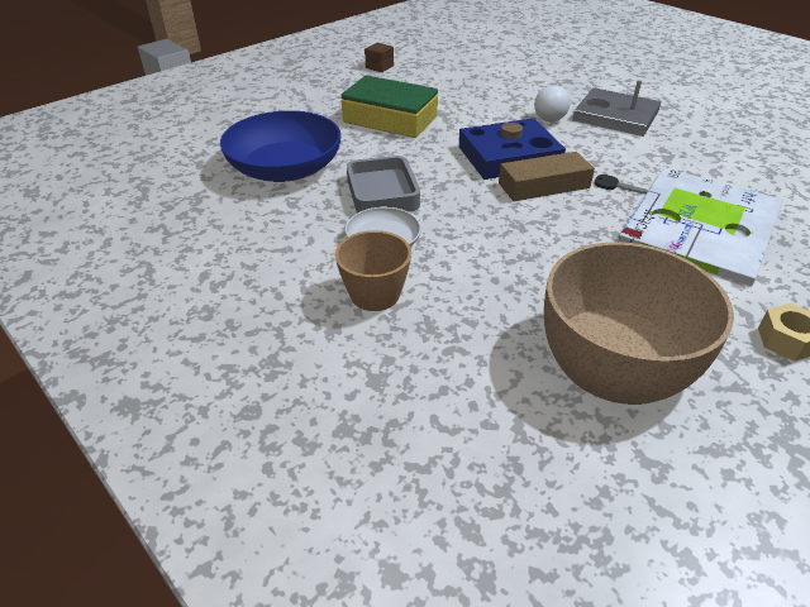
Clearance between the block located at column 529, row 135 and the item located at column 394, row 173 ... 7.6 cm
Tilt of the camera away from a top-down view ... 48°
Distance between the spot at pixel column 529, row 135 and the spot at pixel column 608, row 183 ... 10.4 cm
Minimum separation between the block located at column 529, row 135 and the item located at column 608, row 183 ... 4.1 cm
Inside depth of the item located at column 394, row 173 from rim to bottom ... 1.4 cm
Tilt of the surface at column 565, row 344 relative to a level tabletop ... 85°
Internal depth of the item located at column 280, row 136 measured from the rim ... 2.8 cm
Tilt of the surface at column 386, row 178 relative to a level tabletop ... 0°
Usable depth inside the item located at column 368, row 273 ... 4.2 cm
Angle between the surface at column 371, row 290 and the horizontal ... 78°
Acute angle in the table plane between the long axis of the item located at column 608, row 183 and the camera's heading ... 60°
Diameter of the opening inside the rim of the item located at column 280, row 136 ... 12.3 cm
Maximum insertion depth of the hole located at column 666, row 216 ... 0.6 cm
